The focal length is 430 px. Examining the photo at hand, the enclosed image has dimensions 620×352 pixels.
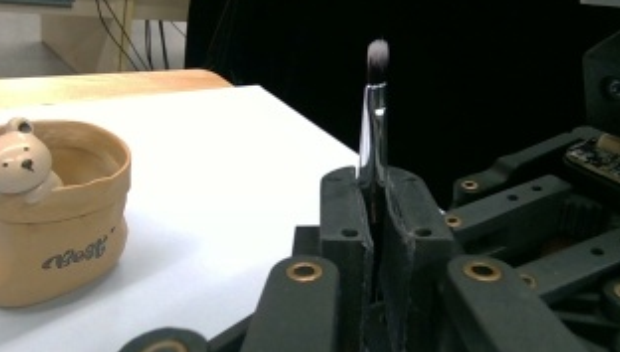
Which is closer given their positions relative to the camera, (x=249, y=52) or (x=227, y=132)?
(x=227, y=132)

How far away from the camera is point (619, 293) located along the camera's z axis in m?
0.101

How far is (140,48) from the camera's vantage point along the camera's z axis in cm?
165.2

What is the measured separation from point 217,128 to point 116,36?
128.1cm

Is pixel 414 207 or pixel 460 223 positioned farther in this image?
pixel 460 223

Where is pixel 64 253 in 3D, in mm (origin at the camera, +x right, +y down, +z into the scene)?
(-127, 40, 227)

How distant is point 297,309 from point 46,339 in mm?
222

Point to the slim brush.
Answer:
[374, 128]

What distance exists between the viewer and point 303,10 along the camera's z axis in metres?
1.240

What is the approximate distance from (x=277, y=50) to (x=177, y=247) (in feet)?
3.659

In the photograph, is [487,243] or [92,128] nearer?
[487,243]

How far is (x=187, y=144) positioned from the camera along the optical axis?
16.77 inches

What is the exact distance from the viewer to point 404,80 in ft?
3.485

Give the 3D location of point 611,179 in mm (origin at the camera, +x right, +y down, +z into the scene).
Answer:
(94, 1, 131)

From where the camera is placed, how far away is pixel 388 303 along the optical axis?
3.44 inches

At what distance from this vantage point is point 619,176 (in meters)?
0.130

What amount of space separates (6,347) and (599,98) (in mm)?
282

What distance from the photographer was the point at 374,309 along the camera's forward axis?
0.088 m
